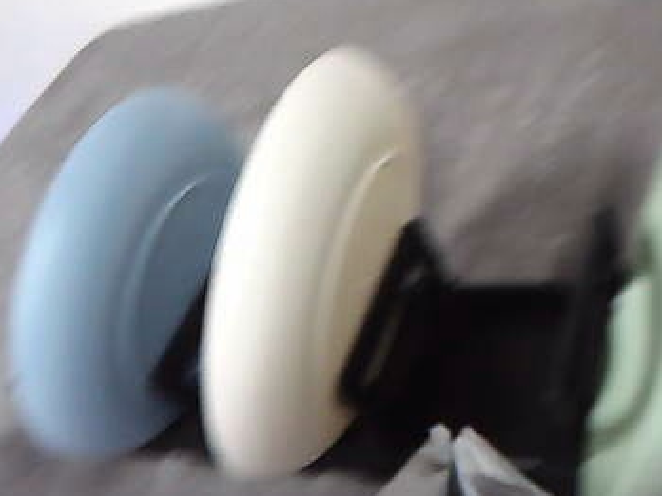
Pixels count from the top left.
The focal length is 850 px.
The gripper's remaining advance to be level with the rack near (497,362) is 0.29 m.
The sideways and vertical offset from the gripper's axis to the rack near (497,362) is 0.02 m to the right and 0.12 m down.
